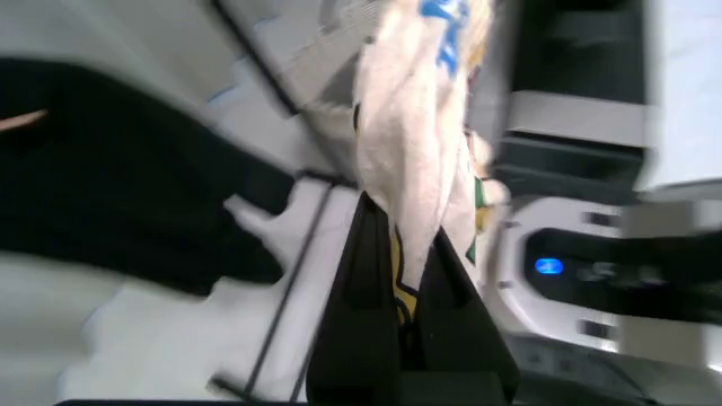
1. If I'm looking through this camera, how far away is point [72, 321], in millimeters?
Approx. 1248 millimeters.
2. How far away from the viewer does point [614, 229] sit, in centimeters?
Approx. 34.9 centimeters.
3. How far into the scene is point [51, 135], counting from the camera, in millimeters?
Approx. 347 millimeters.
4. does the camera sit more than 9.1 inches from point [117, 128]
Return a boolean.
True
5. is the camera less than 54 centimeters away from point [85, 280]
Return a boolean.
False
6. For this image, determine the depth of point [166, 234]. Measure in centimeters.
Approx. 54.3 centimeters.
